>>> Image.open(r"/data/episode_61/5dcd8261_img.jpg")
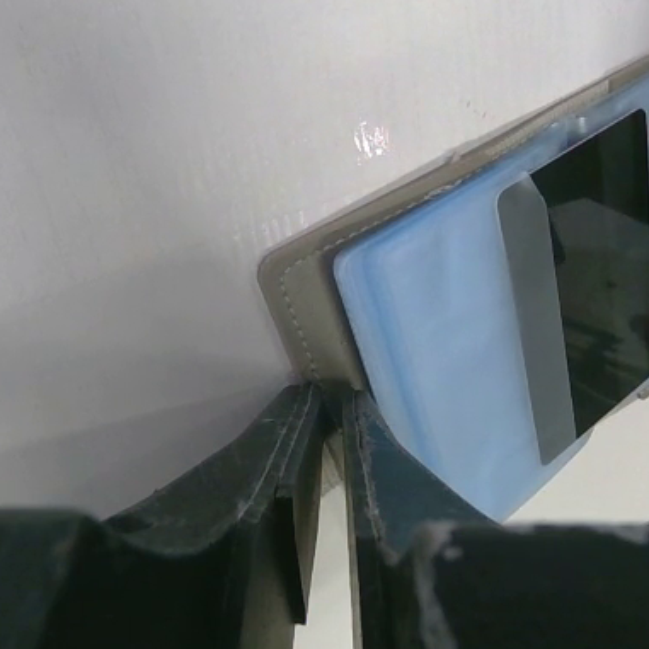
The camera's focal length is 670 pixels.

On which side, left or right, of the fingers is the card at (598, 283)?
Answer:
right
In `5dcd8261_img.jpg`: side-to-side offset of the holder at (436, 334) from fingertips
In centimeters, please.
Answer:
2.4 right
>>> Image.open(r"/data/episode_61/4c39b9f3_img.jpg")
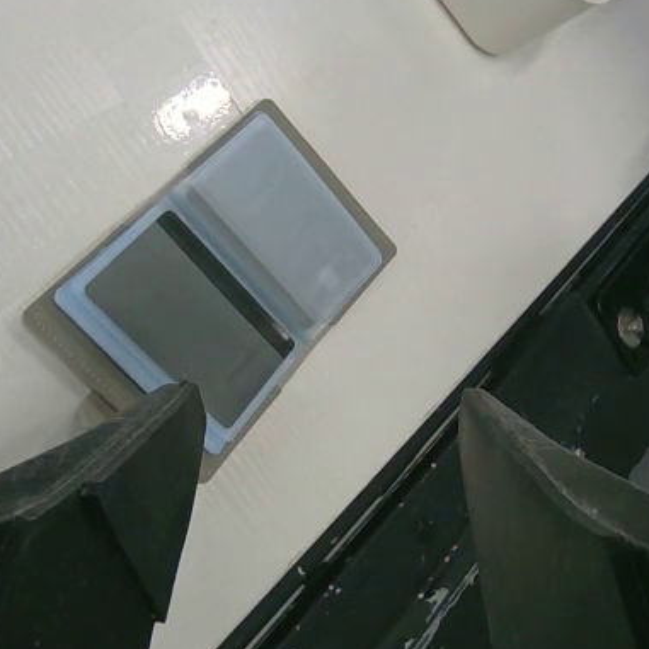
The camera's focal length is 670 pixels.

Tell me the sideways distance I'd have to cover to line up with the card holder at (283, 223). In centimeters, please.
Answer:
2.9 left
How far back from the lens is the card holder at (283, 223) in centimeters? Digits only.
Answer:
31.7
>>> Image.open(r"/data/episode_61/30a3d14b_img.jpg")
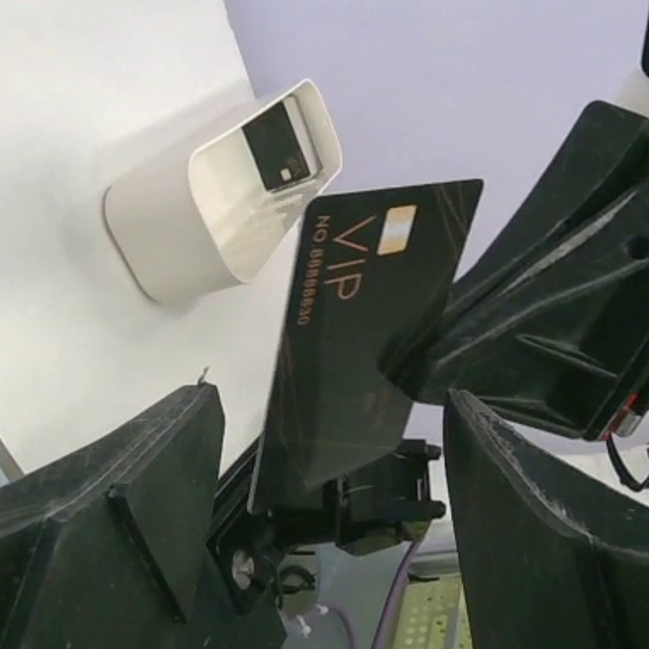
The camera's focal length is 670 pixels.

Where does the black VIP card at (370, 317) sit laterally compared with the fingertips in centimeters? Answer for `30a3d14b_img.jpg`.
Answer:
0.9 right
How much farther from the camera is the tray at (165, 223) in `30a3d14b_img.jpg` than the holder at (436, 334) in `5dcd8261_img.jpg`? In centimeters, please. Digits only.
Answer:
29.6
